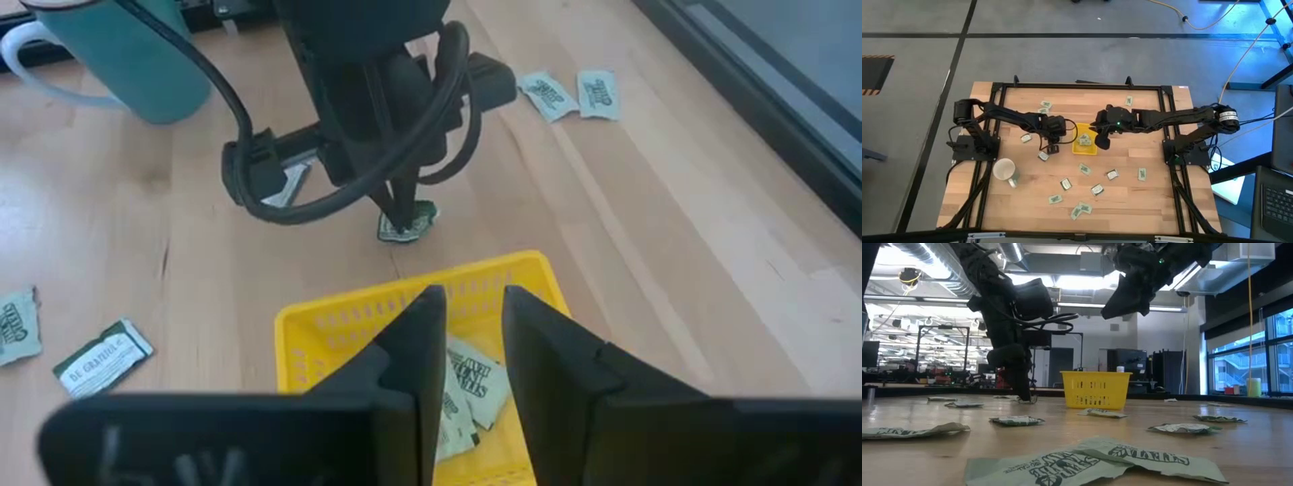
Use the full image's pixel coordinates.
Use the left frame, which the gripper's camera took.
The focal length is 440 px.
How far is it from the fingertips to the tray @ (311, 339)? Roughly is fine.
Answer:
Approximately 7 inches
